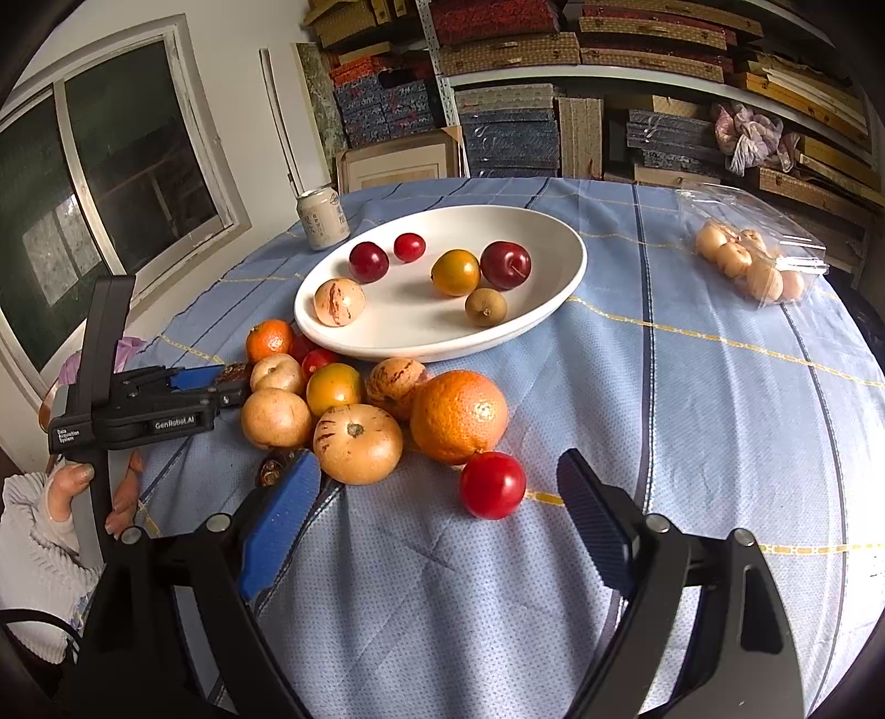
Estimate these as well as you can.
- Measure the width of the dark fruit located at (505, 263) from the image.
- It's about 4.1 centimetres across.
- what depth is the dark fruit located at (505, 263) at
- It's about 25.4 centimetres away.
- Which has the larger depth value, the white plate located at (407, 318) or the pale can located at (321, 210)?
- The pale can lies farther out.
